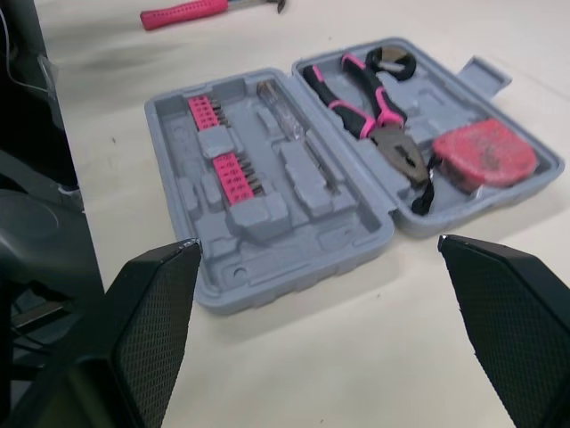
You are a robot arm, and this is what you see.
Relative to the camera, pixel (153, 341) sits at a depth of 68 millimetres.
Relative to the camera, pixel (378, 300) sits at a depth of 192 millimetres.
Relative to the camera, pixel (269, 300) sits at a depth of 193 millimetres.
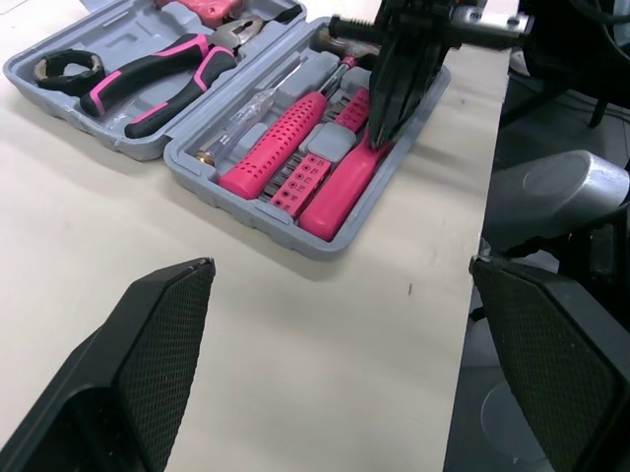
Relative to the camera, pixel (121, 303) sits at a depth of 70 millimetres.
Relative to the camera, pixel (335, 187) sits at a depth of 213 millimetres.
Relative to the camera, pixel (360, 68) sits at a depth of 288 millimetres.
